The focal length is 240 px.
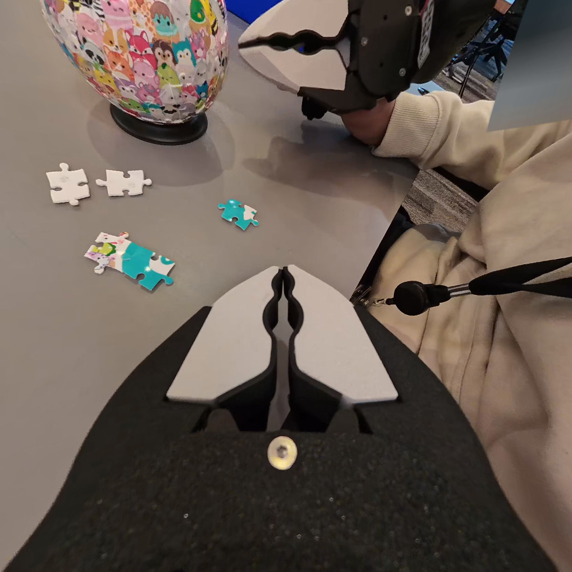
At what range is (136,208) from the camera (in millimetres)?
202

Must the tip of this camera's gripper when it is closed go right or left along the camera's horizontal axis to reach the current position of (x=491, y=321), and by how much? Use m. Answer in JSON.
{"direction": "right", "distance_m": 0.208}

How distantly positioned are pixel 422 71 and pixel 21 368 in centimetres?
36.5

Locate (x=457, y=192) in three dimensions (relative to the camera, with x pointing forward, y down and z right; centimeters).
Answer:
(164.1, -64.3, 117.2)

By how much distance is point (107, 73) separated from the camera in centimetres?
17.0

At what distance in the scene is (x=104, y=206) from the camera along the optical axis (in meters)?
0.195

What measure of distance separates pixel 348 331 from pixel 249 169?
9.12 inches

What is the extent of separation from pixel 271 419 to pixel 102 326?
0.424 feet

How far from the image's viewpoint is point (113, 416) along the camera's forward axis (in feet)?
0.194

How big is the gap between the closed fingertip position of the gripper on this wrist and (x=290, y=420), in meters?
0.106

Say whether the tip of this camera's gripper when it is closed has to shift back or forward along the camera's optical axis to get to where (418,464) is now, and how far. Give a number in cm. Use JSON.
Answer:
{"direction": "back", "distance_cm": 9.6}

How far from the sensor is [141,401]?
0.062 meters

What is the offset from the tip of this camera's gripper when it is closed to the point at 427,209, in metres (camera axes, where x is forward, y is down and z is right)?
(1.315, -0.455, 0.859)

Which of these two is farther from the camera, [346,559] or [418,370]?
[418,370]

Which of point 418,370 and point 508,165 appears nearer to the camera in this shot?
point 418,370

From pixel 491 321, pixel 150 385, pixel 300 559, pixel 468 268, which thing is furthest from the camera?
pixel 468 268

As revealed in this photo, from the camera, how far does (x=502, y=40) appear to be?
273.7 cm

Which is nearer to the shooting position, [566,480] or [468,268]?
[566,480]

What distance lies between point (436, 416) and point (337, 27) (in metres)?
0.278

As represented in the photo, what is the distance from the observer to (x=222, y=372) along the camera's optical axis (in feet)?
0.228

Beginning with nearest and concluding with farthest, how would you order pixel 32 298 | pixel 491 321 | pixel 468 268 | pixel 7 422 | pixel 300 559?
pixel 300 559 < pixel 7 422 < pixel 32 298 < pixel 491 321 < pixel 468 268

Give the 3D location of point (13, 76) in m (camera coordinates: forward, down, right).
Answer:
(0.222, -0.194, -0.253)

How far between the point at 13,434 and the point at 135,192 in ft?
0.582

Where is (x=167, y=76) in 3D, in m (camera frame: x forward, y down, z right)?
(0.174, -0.152, -0.086)

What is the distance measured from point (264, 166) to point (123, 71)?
0.438 feet

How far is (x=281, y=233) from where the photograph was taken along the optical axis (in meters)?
0.233

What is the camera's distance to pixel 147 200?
207 mm
